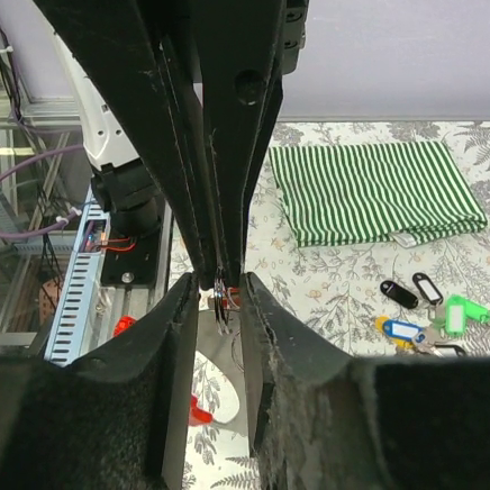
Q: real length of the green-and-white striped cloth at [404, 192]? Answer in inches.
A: My estimate is 10.7in.
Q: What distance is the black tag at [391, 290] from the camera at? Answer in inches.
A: It's roughly 21.3in from the lens.
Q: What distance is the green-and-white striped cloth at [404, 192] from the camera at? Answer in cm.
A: About 63.4cm.
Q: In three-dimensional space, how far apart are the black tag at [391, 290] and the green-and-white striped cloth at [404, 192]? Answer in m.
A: 0.167m
